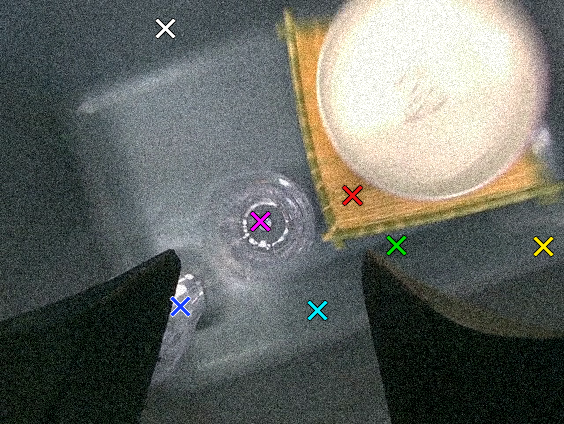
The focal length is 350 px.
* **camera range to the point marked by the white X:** 302 mm
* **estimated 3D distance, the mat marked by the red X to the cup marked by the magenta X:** 94 mm
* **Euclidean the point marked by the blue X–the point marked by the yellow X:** 363 mm
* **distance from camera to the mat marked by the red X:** 333 mm
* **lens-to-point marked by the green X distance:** 342 mm
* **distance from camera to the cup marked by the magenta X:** 347 mm
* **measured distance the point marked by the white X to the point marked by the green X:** 293 mm
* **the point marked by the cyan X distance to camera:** 344 mm
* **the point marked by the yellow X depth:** 336 mm
